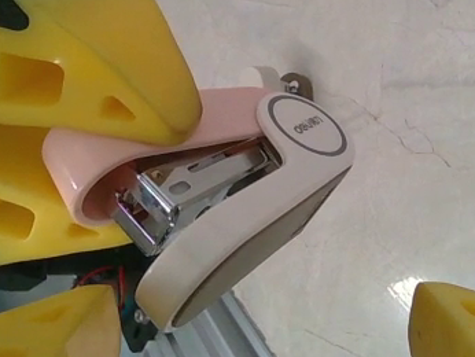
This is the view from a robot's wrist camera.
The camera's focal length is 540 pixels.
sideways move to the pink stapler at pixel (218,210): left by 7 mm
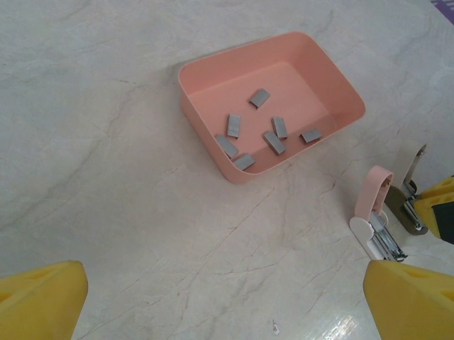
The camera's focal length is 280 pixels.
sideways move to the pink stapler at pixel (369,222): right by 145 mm
